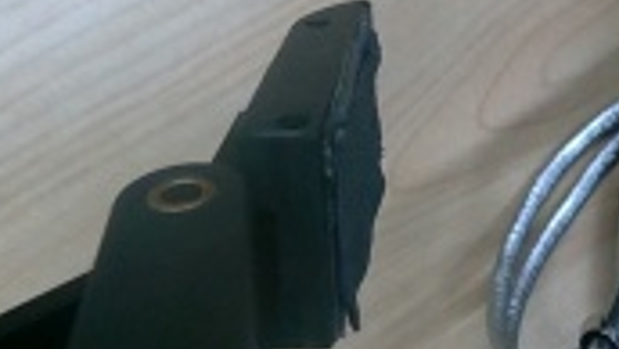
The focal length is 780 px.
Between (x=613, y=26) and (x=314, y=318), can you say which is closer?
(x=314, y=318)

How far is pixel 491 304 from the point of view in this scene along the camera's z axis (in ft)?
0.683

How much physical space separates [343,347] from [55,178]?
8.8cm

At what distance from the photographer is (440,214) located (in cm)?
21.1

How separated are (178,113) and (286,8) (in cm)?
4.0

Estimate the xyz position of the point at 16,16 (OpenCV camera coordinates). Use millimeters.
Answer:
(-77, -43, 221)

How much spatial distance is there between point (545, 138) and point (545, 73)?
18 millimetres

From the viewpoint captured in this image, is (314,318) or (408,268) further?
(408,268)

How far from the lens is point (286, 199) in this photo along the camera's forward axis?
0.083 m

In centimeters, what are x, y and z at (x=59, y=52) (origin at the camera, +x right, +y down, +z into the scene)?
(-6.5, -3.3, 22.0)

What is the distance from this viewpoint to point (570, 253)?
8.21 inches

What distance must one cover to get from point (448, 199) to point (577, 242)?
38 mm

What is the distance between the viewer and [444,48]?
21.0 cm

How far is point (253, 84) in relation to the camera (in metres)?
0.215

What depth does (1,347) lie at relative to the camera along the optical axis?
0.250 feet

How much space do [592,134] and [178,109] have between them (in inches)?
4.43

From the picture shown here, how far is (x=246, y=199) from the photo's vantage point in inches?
3.11

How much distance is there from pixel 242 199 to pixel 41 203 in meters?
0.156

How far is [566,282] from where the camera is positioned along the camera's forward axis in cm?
20.9

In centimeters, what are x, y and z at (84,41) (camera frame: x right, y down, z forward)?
(-5.9, -3.6, 21.9)

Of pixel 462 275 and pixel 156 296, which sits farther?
pixel 462 275
